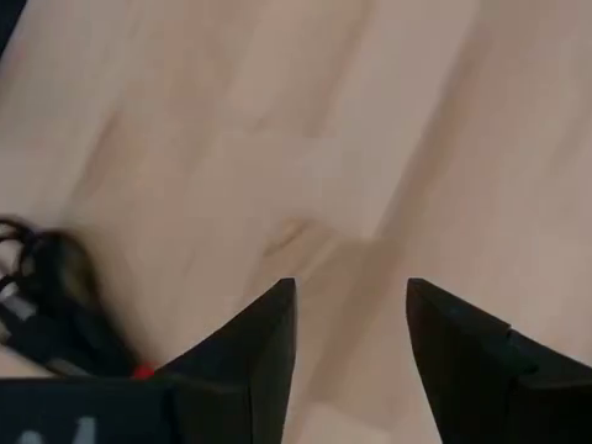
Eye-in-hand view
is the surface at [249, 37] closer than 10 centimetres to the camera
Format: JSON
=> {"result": false}
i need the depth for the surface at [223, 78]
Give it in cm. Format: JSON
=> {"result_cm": 19.3}
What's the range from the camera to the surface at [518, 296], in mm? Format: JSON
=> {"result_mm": 191}
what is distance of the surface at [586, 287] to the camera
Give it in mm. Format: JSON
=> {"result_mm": 192}
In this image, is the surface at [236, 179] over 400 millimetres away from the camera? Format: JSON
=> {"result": false}
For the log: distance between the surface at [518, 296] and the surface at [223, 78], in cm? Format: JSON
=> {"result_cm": 17.9}
